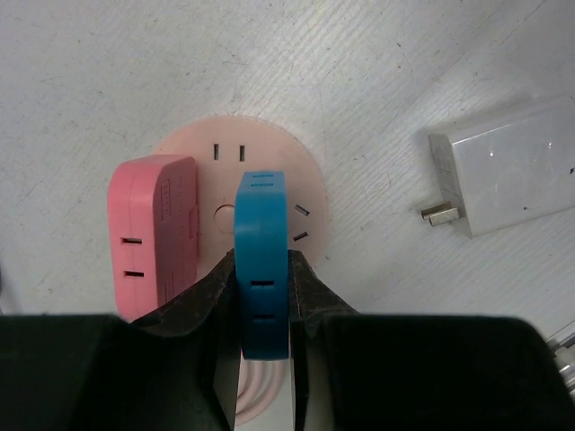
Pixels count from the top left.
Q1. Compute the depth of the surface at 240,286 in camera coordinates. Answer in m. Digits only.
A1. 0.100

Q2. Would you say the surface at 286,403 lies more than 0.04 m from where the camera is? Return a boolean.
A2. True

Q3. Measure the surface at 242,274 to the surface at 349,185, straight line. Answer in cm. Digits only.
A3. 11.0

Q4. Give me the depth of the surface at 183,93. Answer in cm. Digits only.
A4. 19.2

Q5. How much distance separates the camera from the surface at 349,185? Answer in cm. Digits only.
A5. 19.9

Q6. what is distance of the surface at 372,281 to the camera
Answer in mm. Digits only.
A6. 214

